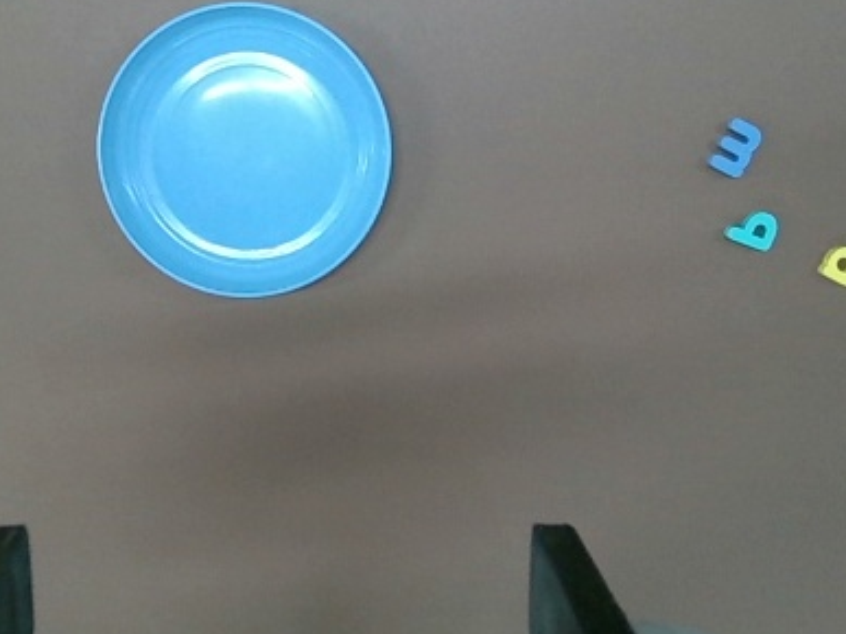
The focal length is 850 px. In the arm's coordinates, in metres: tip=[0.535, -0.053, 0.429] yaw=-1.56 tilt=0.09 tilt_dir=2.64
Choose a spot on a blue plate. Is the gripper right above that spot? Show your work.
Blue plate: pixel (245, 147)
Going straight down, the gripper lands at: (350, 209)
Offset right in the image ≈ -0.072 m
Offset up in the image ≈ 0.043 m
Image right, in the arm's axes = (cos(yaw), sin(yaw)) = (cos(-1.56), sin(-1.56)) = (0.011, -1.000)
Image up, in the arm's axes = (-sin(yaw), cos(yaw)) = (1.000, 0.011)
Move = offset right × image right + offset up × image up = -0.072 × (0.011, -1.000) + 0.043 × (1.000, 0.011) = (0.042, 0.072) m
Goal = tip + move = (0.535, -0.053) + (0.042, 0.072) = (0.577, 0.019) m
Length of the move = √(0.042² + 0.072²) = 0.083 m
Lined up (within 0.02 m)? 0.083 ≥ 0.02, so no
